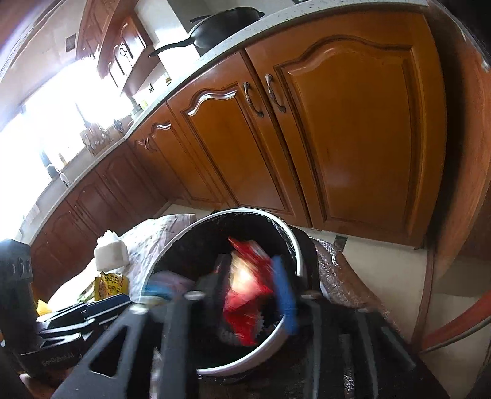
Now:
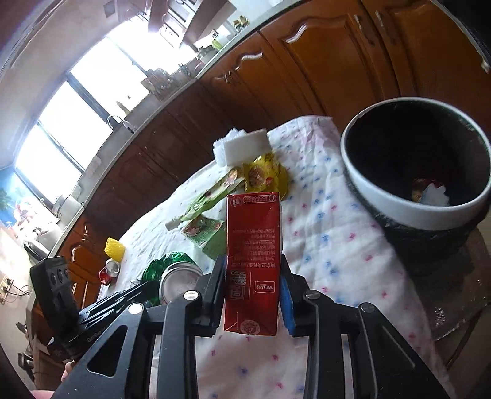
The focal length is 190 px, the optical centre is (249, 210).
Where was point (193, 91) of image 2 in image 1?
[120, 152]
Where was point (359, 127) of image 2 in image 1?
[173, 252]
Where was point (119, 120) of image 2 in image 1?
[57, 171]
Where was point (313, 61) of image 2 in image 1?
[210, 136]
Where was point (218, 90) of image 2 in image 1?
[141, 153]
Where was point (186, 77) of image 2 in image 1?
[118, 134]
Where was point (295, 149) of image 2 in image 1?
[140, 260]
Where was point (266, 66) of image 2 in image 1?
[174, 137]
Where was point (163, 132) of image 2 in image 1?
[90, 192]
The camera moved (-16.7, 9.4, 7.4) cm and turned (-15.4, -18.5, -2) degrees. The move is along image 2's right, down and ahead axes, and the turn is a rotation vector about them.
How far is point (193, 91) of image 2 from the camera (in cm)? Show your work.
In image 1: (120, 152)
Lens distortion: too large to triangulate
Depth ≈ 123.3 cm
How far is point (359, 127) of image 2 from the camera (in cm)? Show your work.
In image 1: (173, 252)
Lens distortion: too large to triangulate
Depth ≈ 20.0 cm
